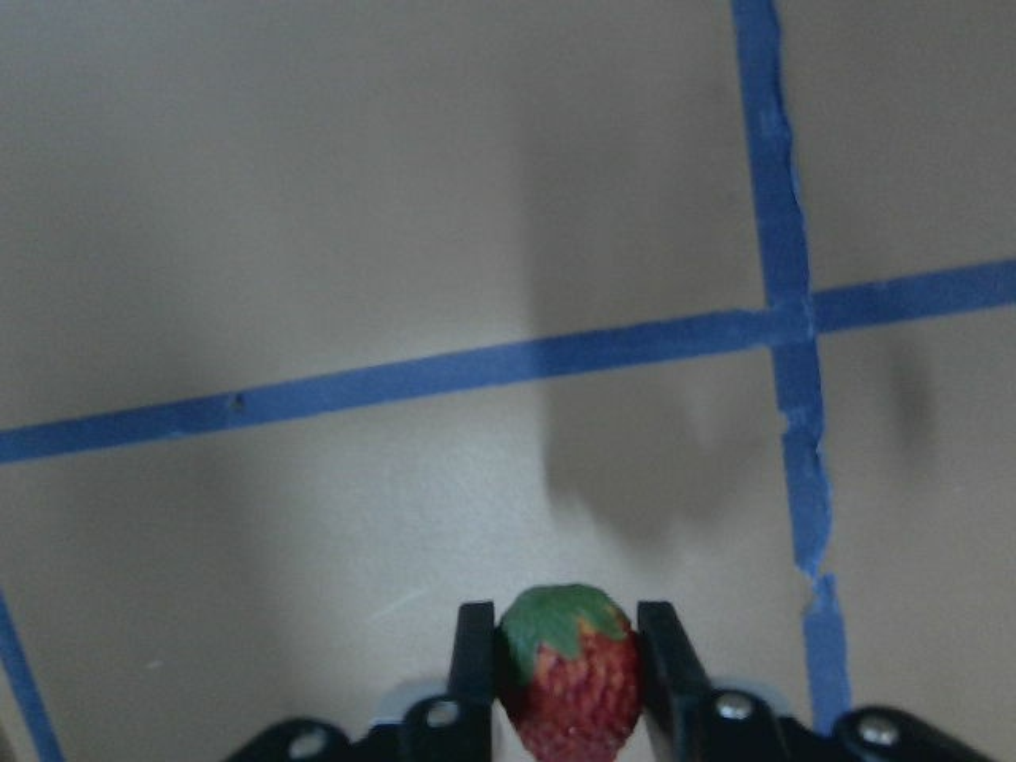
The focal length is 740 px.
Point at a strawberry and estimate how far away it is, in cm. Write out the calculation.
Position in the image: (569, 681)
Endpoints: (499, 672), (640, 672)
Apparent size = 640 - 499 = 141 px
Actual size: about 2.6 cm
Depth = focal length * actual size / apparent size = 740 * 2.6 / 141 = 13.6 cm
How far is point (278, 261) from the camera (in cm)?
18.3
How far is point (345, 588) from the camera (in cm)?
20.2
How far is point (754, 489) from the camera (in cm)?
17.5
